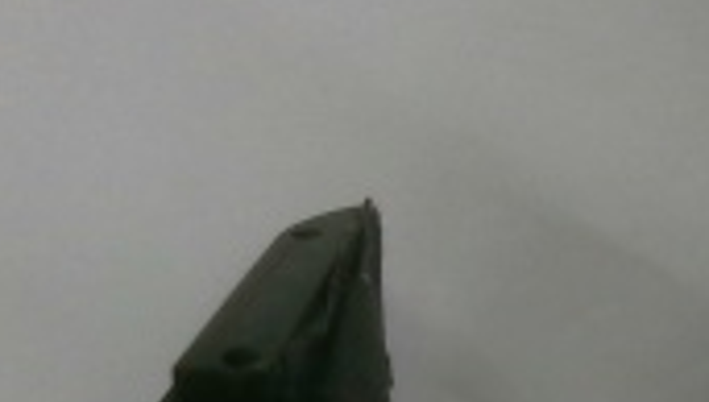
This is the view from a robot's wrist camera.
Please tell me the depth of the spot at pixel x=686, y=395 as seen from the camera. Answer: 118 millimetres, roughly.
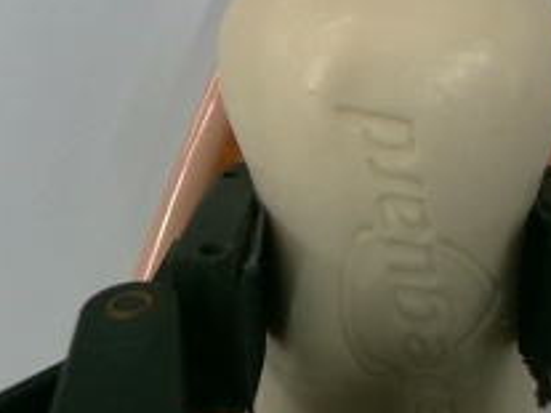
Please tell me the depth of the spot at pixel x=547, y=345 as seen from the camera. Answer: 79 millimetres, roughly.
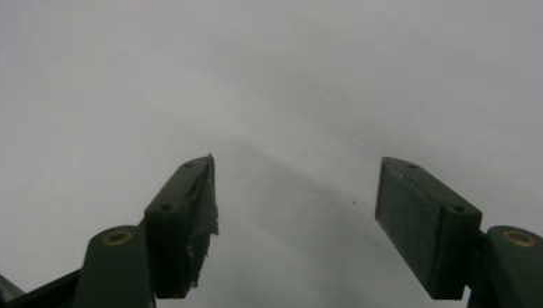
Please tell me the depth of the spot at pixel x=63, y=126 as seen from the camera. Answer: 146 millimetres, roughly.
